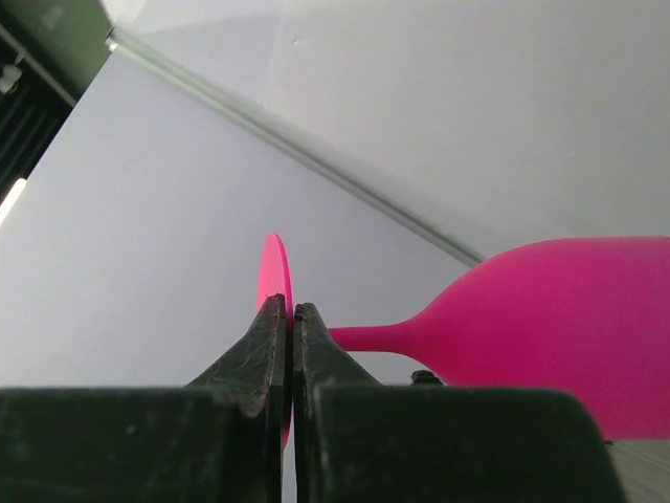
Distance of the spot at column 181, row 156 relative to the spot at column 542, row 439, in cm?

93.4 centimetres

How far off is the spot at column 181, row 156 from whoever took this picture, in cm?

88.5 centimetres

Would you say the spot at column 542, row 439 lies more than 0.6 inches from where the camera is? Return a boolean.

True

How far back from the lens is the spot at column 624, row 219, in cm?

56.4 centimetres

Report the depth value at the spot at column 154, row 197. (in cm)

87.3 centimetres

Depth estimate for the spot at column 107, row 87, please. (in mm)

856 millimetres

